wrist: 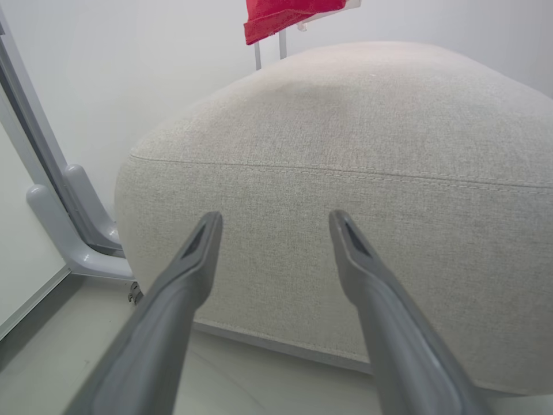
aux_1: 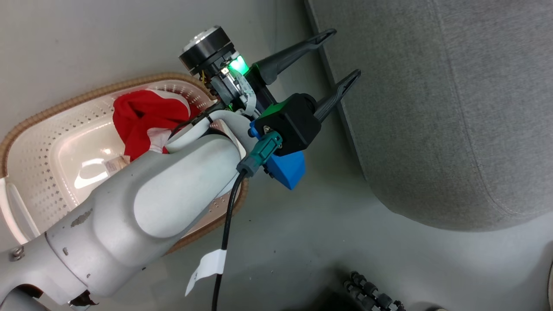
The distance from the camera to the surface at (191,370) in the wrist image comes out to 44.2 centimeters.
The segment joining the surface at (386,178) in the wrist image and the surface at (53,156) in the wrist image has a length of 57.0 centimeters.
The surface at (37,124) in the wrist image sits 46.7 centimeters from the camera.
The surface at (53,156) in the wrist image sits 50.2 centimeters from the camera.
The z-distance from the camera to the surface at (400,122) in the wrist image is 25.4 centimeters.
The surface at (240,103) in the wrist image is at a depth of 34.6 centimeters.
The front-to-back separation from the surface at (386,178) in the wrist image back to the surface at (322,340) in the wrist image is 9.0 centimeters.
